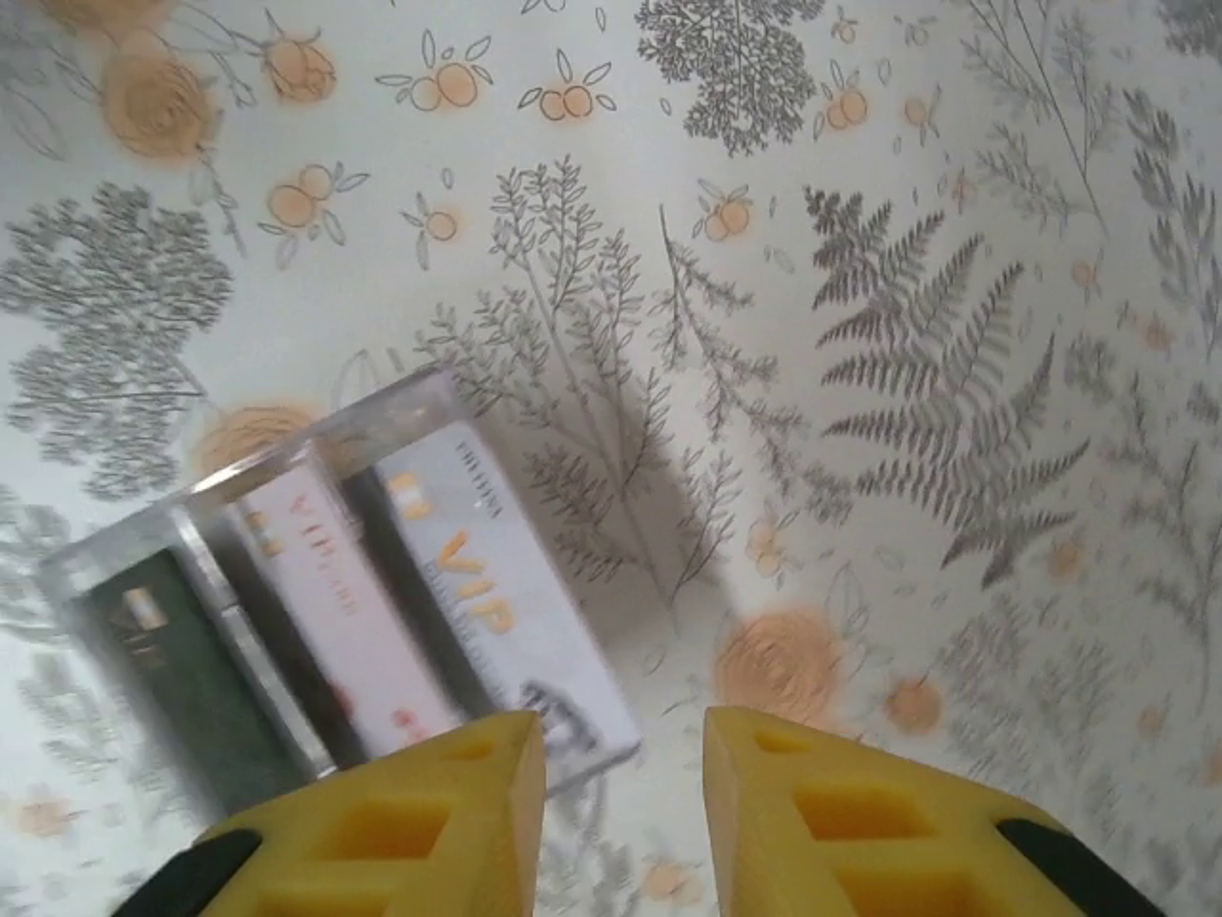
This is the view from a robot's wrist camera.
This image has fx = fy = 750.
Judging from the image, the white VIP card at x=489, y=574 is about 0.089m long.
